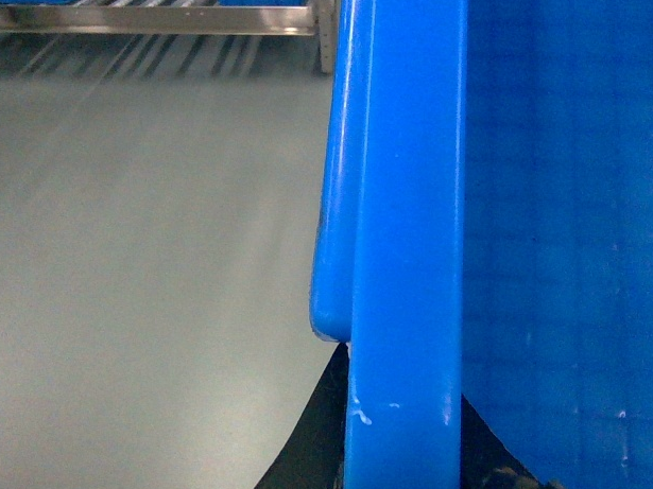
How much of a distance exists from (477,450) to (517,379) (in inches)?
6.23

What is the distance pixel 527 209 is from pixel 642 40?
0.115 metres

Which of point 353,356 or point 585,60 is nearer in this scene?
point 353,356

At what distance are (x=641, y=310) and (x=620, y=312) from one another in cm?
1.0

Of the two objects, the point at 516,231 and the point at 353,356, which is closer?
the point at 353,356

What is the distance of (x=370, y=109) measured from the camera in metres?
0.069

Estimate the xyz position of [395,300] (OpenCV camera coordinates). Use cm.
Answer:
(1.0, 0.8, 6.3)

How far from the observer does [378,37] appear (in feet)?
0.232

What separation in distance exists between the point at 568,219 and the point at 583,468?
118mm

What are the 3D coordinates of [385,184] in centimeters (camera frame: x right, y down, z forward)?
(0.9, -0.9, 6.6)

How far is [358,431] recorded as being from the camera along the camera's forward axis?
6.0 centimetres

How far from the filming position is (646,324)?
20.2 centimetres

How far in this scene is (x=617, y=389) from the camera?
0.196m

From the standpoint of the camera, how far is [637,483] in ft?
0.601

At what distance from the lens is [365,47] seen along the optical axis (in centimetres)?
7.1

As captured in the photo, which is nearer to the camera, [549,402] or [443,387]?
[443,387]

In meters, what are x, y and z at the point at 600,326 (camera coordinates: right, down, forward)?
(0.133, 0.040, 0.204)

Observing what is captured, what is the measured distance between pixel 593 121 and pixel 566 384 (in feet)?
0.449

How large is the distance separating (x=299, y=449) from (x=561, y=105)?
23.4cm

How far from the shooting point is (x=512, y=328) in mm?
206

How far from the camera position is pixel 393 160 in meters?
0.066
